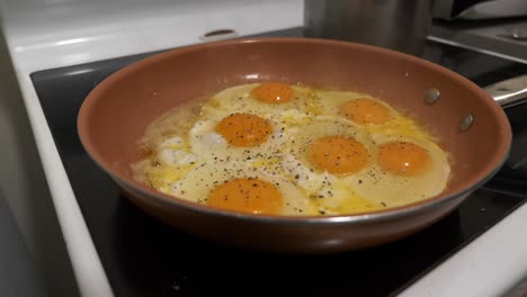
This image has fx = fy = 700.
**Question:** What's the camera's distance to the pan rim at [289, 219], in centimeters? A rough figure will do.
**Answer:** 36 centimeters

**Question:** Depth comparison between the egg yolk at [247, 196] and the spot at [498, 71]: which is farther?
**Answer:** the spot at [498, 71]

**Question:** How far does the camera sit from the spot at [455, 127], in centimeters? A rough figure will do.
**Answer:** 52 centimeters

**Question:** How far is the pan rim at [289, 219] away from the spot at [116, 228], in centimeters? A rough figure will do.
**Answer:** 12 centimeters

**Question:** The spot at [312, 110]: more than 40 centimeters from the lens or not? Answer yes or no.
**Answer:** yes

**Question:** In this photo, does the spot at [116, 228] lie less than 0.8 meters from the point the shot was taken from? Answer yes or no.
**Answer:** yes

